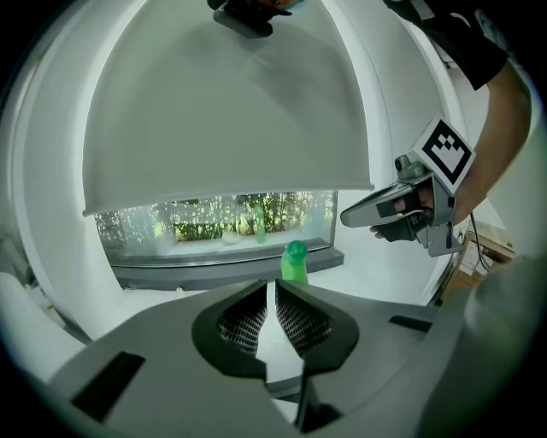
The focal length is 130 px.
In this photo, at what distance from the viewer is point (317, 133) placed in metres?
0.25

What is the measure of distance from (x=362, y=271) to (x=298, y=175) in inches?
16.89

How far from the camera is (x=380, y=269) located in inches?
13.47

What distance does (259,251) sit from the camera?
50.8 cm

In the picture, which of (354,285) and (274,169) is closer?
(274,169)

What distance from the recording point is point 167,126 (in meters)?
0.18

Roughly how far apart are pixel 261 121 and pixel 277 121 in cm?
3.3

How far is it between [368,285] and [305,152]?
46.9cm

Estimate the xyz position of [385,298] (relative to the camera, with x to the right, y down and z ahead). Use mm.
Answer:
(357, 257, 300)

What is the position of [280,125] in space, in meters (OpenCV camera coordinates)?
(0.013, -0.189, 0.229)

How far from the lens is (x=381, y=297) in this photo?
0.31m

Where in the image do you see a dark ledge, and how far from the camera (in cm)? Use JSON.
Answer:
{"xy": [214, 272], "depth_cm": 39.5}

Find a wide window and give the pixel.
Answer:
(214,225)

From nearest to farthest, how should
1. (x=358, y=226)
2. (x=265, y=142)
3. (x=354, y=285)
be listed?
(x=358, y=226)
(x=265, y=142)
(x=354, y=285)

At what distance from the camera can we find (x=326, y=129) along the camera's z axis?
248mm

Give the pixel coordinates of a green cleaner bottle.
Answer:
(294, 262)

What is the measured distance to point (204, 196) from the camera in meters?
0.23

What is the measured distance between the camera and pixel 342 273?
1.426ft

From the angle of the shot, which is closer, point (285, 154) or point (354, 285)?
point (285, 154)

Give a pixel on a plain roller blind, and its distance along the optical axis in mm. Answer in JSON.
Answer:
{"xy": [223, 112], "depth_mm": 201}

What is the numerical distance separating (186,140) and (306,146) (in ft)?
0.80
